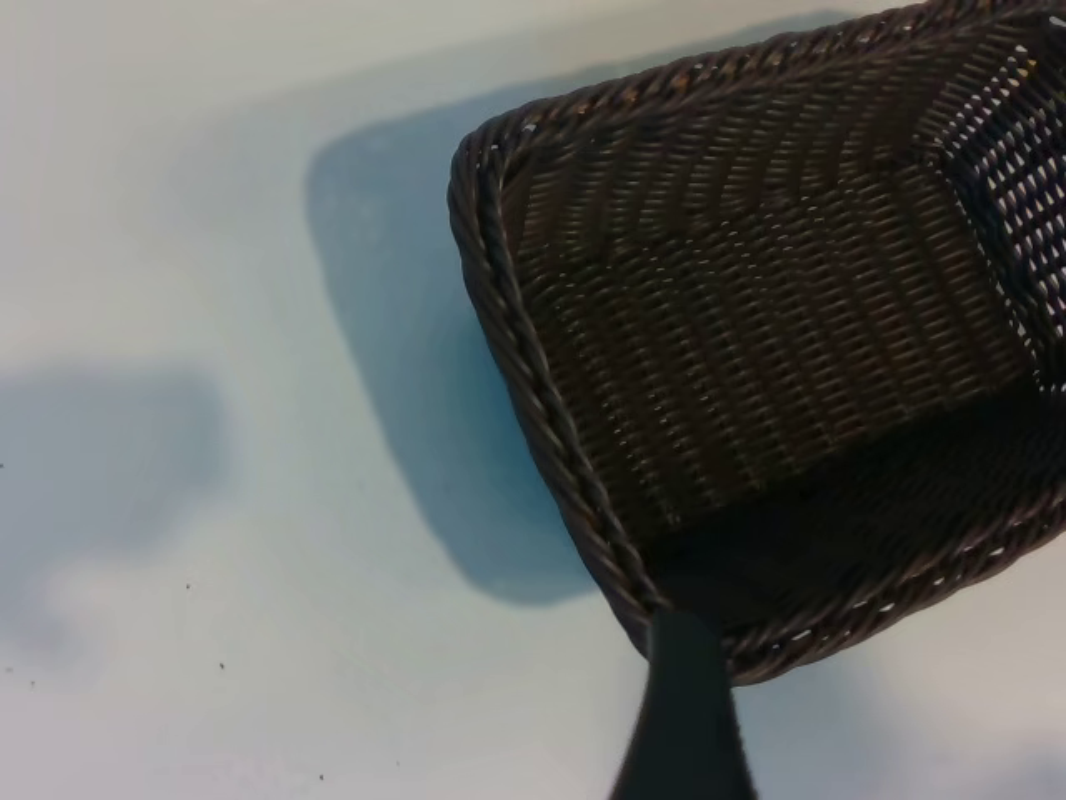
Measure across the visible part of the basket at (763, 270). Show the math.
Real size ~ 21.4 cm
Opposite edges: (742, 49), (882, 629)
Size in the image = sqrt((882 - 742)**2 + (629 - 49)**2) = 597 px
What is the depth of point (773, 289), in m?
0.403
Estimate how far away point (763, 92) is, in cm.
34.1
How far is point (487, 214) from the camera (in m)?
0.289
